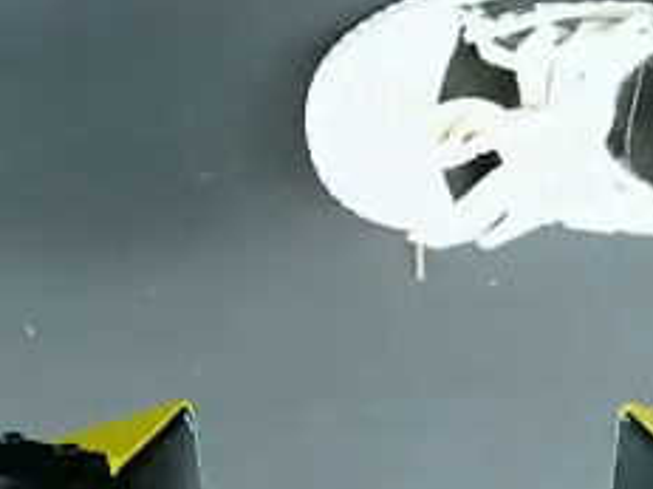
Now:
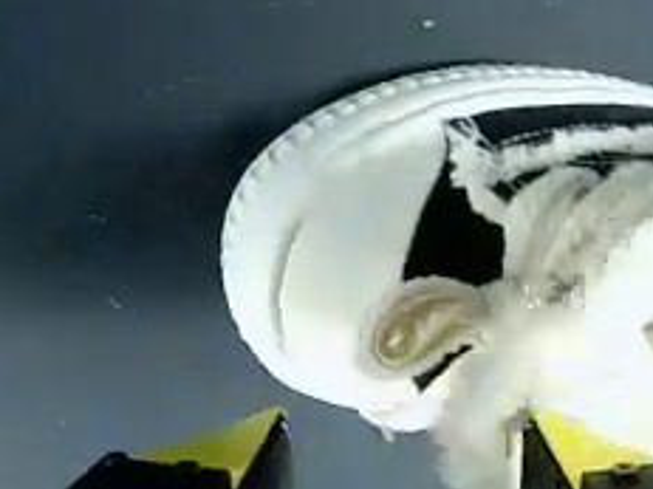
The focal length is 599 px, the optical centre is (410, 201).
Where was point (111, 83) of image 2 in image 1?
[201, 8]
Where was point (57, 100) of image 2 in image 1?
[160, 23]
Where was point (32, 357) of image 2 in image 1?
[134, 228]
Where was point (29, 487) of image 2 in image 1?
[122, 351]
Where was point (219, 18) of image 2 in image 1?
out of view
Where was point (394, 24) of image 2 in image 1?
out of view
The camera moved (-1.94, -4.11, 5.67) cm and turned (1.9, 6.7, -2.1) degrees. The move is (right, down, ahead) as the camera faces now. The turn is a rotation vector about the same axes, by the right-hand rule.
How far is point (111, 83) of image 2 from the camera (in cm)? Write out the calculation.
Match in image 1: (201, 8)
Lens distortion: too large to triangulate
Estimated depth ≈ 16.5 cm
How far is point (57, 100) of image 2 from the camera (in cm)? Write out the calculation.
Match in image 1: (160, 23)
Lens distortion: too large to triangulate
Estimated depth ≈ 16.3 cm
